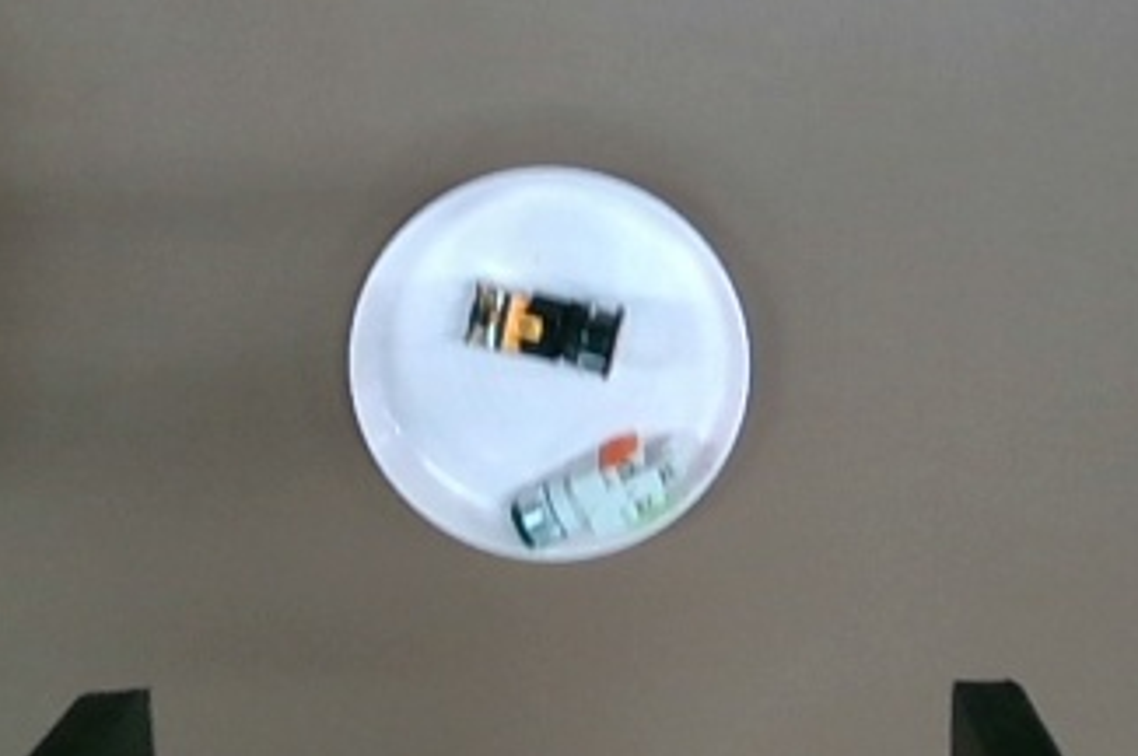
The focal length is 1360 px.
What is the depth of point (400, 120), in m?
0.62
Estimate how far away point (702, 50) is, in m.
0.62
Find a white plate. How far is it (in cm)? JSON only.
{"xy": [467, 425], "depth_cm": 64.0}
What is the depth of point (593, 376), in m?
0.64
